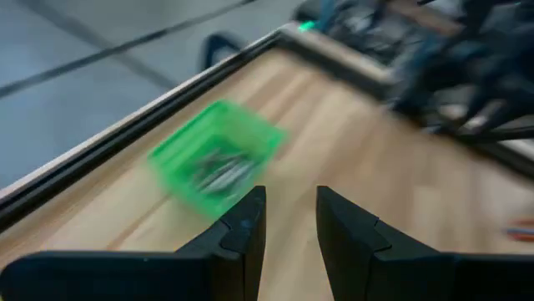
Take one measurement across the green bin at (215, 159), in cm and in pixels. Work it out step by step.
Real span ≈ 15.6 cm
Edge pixels: (176, 196), (256, 115)
Span in pixels = √((256 − 176)² + (196 − 115)²) = 114 px
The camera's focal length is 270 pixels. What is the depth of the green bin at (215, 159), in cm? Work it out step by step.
Distance = focal length × real span ÷ span in pixels = 270 × 15.6 ÷ 114 = 36.9 cm
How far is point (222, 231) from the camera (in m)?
0.07
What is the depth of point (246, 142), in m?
0.41
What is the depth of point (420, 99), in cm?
58.7
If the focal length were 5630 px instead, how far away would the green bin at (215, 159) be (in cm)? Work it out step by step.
Distance = focal length × real span ÷ span in pixels = 5630 × 15.6 ÷ 114 = 770.4 cm
